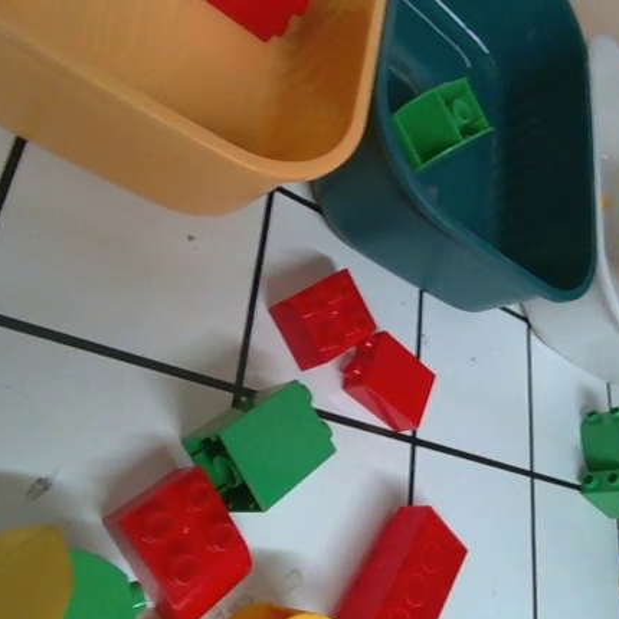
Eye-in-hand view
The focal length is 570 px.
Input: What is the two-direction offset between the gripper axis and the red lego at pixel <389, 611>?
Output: 1.9 centimeters to the right and 12.0 centimeters down.
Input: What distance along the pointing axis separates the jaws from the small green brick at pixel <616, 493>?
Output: About 20.5 centimeters.
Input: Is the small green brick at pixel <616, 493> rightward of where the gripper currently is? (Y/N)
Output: Y
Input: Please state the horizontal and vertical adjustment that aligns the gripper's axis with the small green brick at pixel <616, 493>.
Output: 17.0 centimeters to the right and 16.3 centimeters down.
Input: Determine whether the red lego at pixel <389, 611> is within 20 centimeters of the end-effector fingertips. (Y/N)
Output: Y
